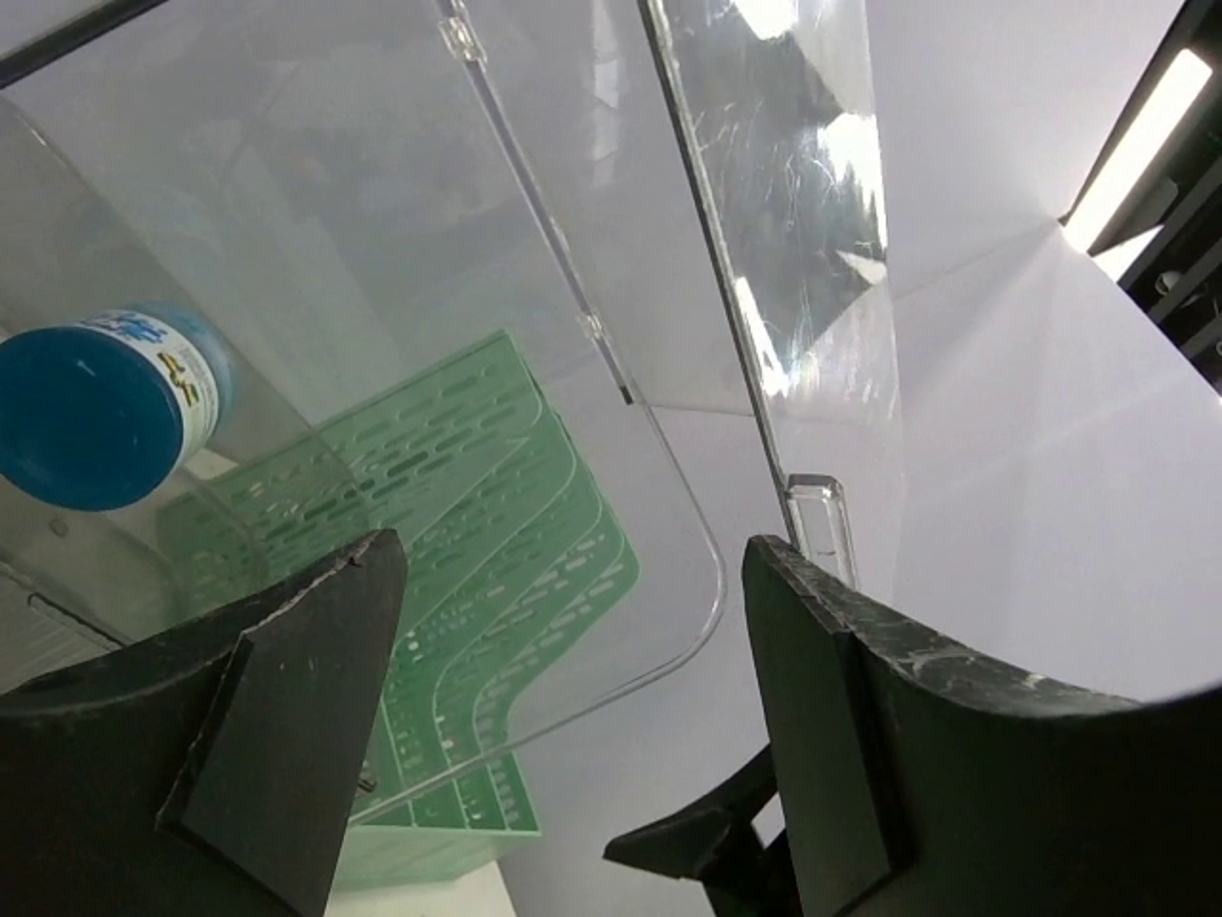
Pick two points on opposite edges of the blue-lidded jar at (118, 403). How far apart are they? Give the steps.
Physical span ≈ 7.2 cm
Endpoints: (118, 310), (118, 509)
Span in the image = 509 − 310 = 199 px
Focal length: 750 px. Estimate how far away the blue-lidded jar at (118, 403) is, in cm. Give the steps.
Depth = focal length × physical span ÷ span in the image = 750 × 7.2 ÷ 199 = 27.1 cm
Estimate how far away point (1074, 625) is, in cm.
80.0
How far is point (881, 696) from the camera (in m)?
0.078
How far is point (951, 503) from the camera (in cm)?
86.9
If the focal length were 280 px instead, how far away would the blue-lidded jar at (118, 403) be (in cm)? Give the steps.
Depth = focal length × physical span ÷ span in the image = 280 × 7.2 ÷ 199 = 10.1 cm
